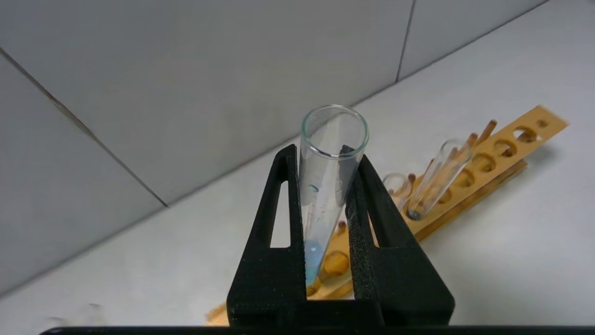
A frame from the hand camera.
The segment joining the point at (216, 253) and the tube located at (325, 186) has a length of 0.297 m.
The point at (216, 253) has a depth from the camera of 0.368 m.
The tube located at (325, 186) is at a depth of 0.109 m.
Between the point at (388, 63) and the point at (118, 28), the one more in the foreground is the point at (118, 28).
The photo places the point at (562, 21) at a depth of 0.526 m.
